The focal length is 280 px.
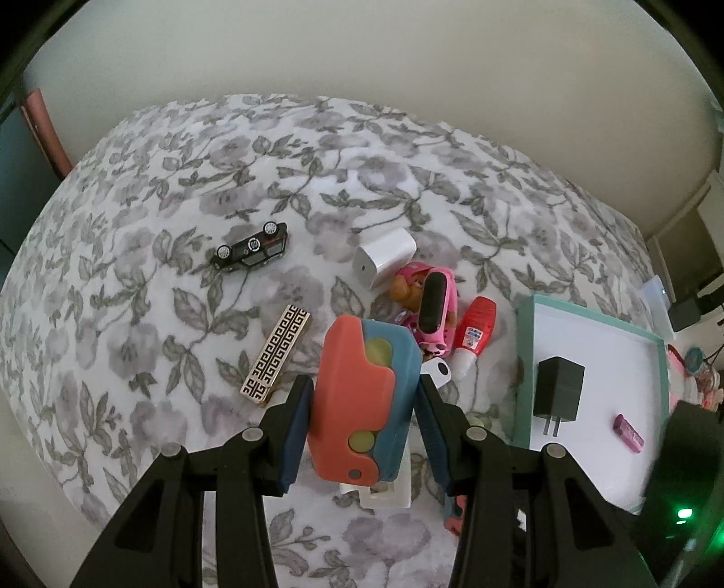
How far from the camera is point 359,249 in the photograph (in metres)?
0.209

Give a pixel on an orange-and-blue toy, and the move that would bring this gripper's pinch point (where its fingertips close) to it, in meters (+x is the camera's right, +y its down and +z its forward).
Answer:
[362,403], offset (0.001, 0.000, -0.028)

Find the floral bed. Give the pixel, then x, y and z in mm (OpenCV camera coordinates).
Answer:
[136, 294], at (-229, -17, 215)

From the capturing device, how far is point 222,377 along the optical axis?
19.7 centimetres

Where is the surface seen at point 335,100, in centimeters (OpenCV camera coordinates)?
(-4.4, -35.5, 37.0)

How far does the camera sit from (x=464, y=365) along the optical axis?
8.00 inches

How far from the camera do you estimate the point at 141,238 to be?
239 mm

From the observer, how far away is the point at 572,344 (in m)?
0.229

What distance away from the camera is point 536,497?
2.14 inches

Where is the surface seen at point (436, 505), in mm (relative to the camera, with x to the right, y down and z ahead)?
(59, 150, 172)

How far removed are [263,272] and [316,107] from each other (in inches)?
12.57

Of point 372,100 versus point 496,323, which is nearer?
point 496,323

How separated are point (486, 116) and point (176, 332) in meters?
0.542

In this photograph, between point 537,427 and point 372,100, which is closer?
point 537,427

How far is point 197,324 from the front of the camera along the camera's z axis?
21.2cm

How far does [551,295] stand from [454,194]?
158mm

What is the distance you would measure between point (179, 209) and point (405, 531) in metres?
0.381

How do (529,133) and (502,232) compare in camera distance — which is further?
(529,133)

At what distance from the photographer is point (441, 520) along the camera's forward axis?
16.6cm
